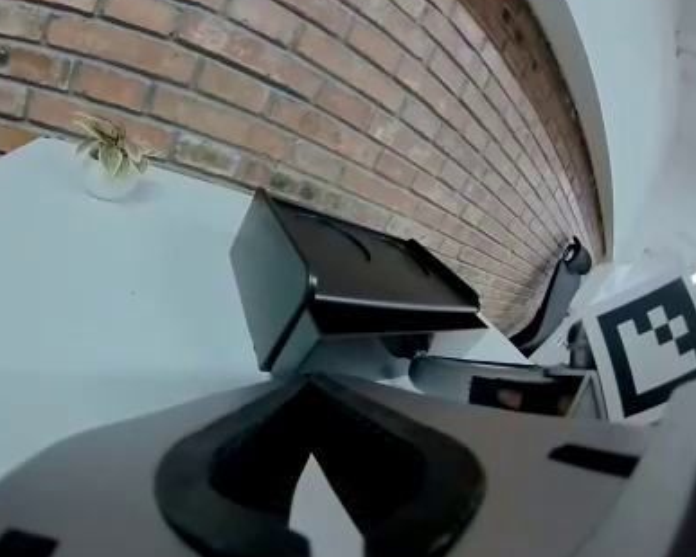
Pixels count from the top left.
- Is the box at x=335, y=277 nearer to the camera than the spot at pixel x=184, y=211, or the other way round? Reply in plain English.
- I'd say the box at x=335, y=277.
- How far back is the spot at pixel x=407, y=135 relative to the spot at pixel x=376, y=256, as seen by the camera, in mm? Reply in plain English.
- Close to 234 millimetres.
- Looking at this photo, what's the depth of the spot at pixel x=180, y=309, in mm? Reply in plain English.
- That's 175 millimetres.
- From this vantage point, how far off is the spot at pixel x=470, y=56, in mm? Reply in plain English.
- The depth is 451 millimetres.
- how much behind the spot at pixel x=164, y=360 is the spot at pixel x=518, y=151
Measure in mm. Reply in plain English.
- Roughly 572 millimetres.
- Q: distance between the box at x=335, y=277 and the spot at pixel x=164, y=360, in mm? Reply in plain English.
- Just about 122 millimetres.
